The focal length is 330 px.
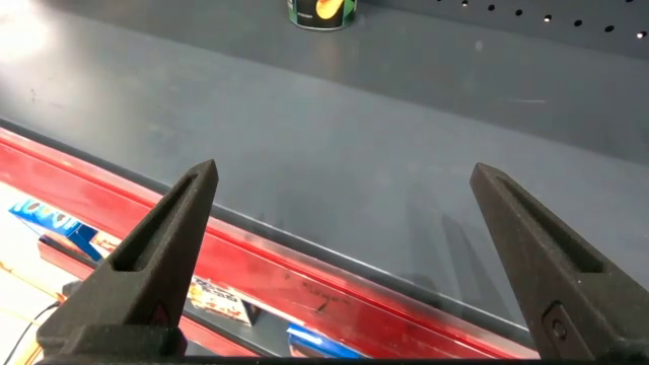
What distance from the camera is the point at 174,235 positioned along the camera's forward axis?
0.088 metres

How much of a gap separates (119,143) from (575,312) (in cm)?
27.4

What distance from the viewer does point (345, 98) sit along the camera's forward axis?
27.4 centimetres

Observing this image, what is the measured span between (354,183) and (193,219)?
0.137 metres

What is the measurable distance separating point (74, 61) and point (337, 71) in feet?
0.778

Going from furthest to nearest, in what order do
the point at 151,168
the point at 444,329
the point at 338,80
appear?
1. the point at 338,80
2. the point at 151,168
3. the point at 444,329

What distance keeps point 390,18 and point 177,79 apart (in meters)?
0.222

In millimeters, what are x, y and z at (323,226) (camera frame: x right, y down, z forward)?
(0, 27, 202)

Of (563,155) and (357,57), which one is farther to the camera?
(357,57)

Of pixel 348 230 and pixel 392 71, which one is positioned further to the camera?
pixel 392 71

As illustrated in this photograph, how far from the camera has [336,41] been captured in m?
0.324

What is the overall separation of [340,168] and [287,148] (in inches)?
1.66

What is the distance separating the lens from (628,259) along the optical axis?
0.626 feet

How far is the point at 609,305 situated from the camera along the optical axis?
0.070 metres

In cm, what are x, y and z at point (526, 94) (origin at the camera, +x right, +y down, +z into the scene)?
(17.2, -7.3, 28.0)

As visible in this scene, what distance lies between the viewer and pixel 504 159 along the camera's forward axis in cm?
23.6

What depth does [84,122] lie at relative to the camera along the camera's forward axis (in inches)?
10.12

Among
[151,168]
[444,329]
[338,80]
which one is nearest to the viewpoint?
[444,329]

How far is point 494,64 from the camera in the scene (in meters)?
0.304

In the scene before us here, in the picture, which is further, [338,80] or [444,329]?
[338,80]

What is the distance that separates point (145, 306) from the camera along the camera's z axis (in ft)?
0.236

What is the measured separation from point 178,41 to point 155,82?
6.5 centimetres

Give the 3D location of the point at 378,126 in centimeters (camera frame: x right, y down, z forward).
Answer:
(4.3, -4.3, 25.6)
